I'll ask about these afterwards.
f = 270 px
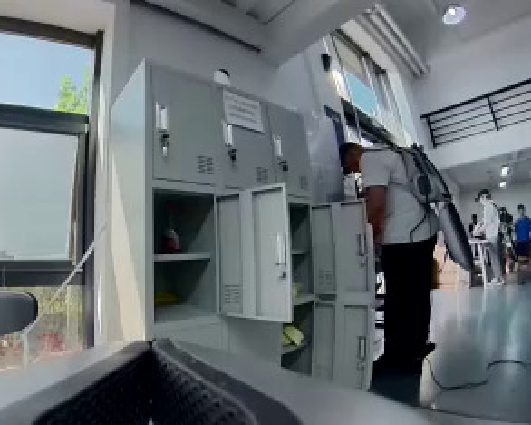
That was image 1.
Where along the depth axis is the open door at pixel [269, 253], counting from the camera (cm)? 87.4 centimeters.
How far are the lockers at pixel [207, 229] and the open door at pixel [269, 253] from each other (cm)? 26.3 centimeters.
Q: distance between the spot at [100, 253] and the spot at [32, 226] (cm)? 41.6 centimeters.
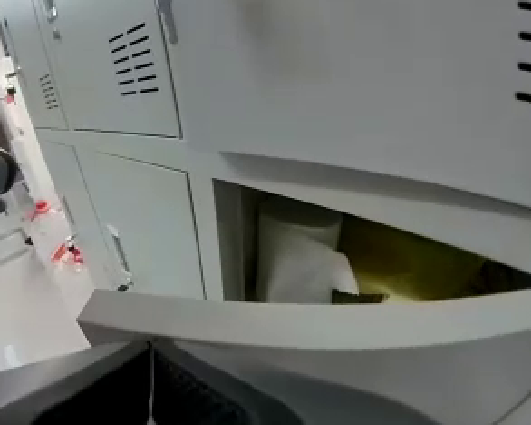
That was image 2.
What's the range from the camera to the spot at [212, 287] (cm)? 28.4 centimeters.
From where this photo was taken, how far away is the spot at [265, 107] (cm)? 15.6 centimeters.
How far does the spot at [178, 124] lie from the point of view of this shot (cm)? 20.3 centimeters.
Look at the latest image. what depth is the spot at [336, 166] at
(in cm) 15.5 centimeters.
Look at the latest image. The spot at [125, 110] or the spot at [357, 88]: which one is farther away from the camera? The spot at [125, 110].
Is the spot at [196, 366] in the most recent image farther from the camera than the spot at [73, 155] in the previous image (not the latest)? No.
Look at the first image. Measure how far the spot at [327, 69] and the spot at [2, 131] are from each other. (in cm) 303.2 centimeters.
